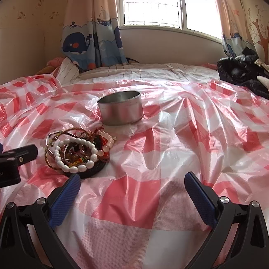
The camera sees the round silver tin at 120,108 at a depth of 24 cm.
The estimated distance from the point at 130,125 to the round silver tin at 120,108 is 4 cm.
Taking depth into account, the point at 189,38 and the point at 194,68 are 41 cm apart.
The range from the camera to the point at 210,117 is 23 cm.
